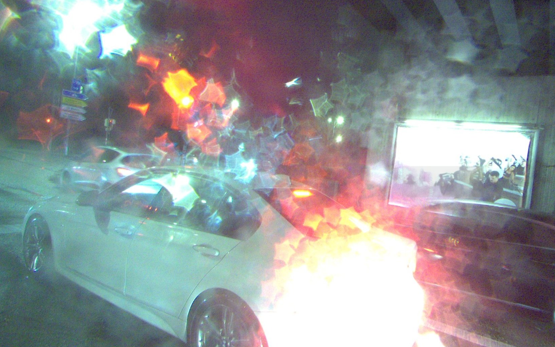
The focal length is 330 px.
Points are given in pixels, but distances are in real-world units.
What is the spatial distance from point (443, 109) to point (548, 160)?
120 inches

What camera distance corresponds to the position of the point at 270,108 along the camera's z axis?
1121 inches

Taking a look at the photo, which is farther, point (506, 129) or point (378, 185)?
point (378, 185)

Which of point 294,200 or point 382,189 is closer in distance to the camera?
point 294,200

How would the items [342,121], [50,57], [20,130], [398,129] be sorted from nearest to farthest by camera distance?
[398,129]
[50,57]
[342,121]
[20,130]

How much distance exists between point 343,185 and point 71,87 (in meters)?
22.1

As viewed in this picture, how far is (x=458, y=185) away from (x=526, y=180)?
1.69 m

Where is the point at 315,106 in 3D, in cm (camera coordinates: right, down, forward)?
(422, -713, 3655)

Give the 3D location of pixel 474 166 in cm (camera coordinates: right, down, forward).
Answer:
(574, -18, 939)

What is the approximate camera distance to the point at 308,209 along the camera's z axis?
2815 mm

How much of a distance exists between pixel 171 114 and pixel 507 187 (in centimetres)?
5580

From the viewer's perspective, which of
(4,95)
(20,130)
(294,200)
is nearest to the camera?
(294,200)

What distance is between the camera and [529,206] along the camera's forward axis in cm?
862

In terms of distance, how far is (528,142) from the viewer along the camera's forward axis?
8.71 m

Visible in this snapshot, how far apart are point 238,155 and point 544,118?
6391cm

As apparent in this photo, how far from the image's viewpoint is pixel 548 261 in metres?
3.63

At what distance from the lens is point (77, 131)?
48905 mm

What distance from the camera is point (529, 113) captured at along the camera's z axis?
8824 mm

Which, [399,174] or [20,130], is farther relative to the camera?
[20,130]

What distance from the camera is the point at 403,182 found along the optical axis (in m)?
10.5

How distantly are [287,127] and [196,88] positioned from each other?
37070 mm

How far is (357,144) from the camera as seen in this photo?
17.3 meters

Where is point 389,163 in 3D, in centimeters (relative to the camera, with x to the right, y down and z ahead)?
(372, -31, 1082)
